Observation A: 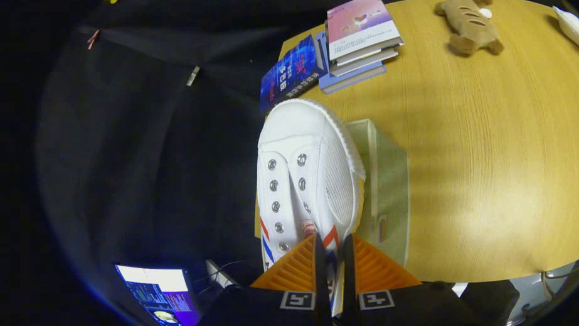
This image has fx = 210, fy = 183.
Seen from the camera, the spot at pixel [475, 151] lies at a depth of 24 centimetres.
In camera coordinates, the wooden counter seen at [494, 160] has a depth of 21 centimetres.
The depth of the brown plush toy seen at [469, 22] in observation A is 18 centimetres.
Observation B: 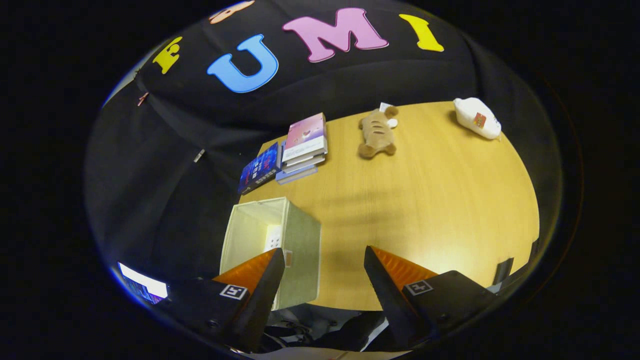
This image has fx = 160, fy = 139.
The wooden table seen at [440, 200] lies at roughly 33 centimetres from the camera.
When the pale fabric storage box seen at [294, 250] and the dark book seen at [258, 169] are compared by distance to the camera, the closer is the pale fabric storage box.
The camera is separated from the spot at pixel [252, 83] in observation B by 59 centimetres.
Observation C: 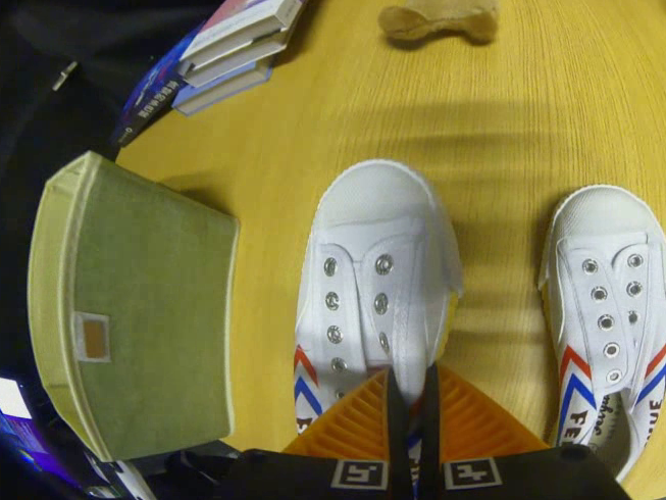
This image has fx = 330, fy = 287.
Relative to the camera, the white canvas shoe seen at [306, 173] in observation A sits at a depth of 14 centimetres.
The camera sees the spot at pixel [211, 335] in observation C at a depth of 31 centimetres.
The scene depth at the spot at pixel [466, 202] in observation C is 23 centimetres.
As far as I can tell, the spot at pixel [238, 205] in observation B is 39 centimetres from the camera.
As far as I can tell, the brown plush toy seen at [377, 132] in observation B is 48 centimetres from the camera.
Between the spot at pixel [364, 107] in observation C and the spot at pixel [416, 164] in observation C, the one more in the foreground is the spot at pixel [416, 164] in observation C.
